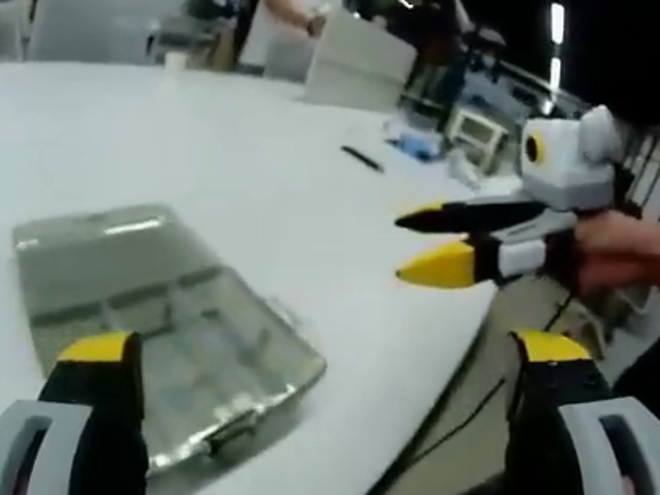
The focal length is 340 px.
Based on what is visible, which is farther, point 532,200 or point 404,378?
point 404,378

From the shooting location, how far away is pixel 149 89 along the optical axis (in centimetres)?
69.6

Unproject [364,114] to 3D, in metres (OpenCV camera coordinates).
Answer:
(0.148, -0.548, 1.317)

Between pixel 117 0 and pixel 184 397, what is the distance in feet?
3.982

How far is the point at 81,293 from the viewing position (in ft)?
0.654

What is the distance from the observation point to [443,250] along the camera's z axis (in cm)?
21.8

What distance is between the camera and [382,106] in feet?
4.892

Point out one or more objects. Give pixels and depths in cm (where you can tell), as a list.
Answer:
- clear plastic compartment case [170, 317]
- black pen [363, 158]: 74.6 cm
- white panel [356, 60]: 117.0 cm

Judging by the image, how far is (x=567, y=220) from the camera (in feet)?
0.655

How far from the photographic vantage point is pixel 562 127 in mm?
193

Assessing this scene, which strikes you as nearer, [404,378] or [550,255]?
[550,255]

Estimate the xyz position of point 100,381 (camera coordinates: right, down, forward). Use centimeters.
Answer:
(-6.0, 3.9, 6.9)

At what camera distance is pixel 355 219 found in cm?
50.7

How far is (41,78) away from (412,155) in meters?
1.084

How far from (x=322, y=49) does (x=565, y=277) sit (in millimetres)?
1072

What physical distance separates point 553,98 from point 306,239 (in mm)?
5469

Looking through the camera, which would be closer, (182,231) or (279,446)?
(279,446)

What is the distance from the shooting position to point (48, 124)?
0.388 m
